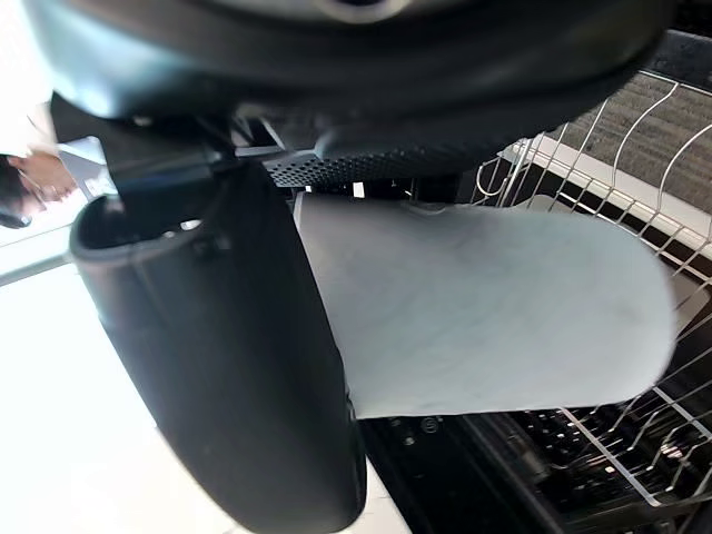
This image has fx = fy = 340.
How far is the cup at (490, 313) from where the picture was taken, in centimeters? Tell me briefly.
In this image, the depth of the cup at (490, 313) is roughly 8.4 cm.
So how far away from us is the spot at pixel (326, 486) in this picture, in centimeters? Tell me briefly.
The spot at pixel (326, 486) lies at roughly 7.1 cm from the camera.
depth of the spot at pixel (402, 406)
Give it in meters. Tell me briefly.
From the viewpoint of this photo, the spot at pixel (402, 406) is 0.084 m away.
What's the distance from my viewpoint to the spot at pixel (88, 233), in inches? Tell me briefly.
The spot at pixel (88, 233) appears at a camera distance of 1.8 in.
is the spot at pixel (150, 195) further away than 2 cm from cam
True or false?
True.
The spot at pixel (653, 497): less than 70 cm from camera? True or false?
True.
